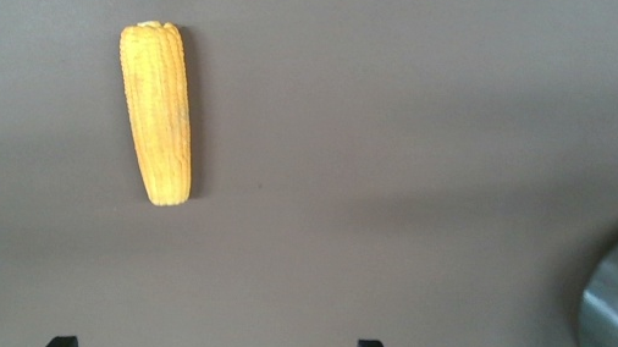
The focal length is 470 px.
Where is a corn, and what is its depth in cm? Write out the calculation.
Position in the image: (150, 45)
Edges: (148, 22), (166, 204)
Size in the image = √((166 - 148)² + (204 - 22)²) = 183 px
Actual size ≈ 15.3 cm
Depth = focal length × actual size / size in the image = 470 × 15.3 / 183 = 39.3 cm
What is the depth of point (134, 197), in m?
0.457
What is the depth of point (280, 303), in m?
0.476
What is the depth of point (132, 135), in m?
0.438
